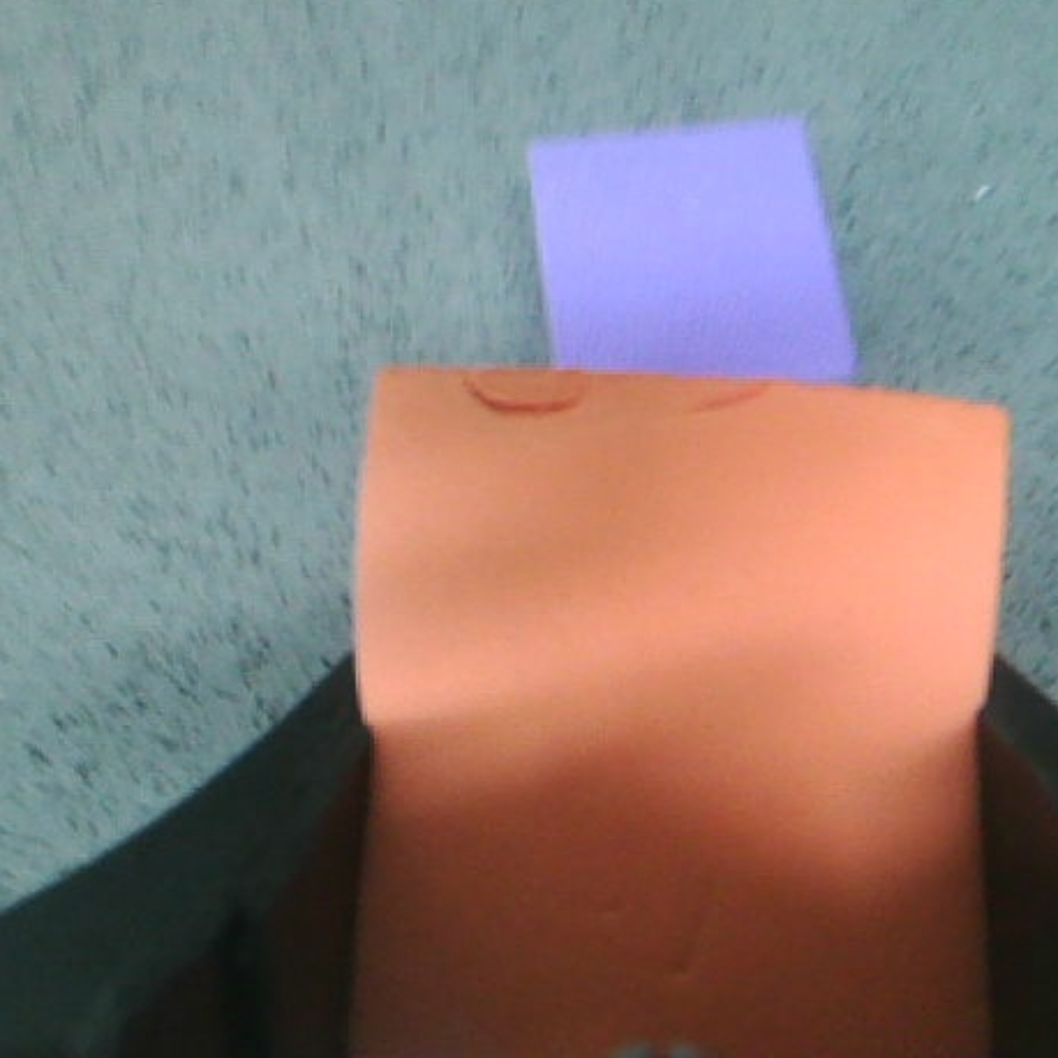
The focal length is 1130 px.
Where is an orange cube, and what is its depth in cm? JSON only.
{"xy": [684, 714], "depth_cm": 9.6}
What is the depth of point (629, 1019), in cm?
9.3
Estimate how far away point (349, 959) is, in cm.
9.2
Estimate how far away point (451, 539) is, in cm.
9.6
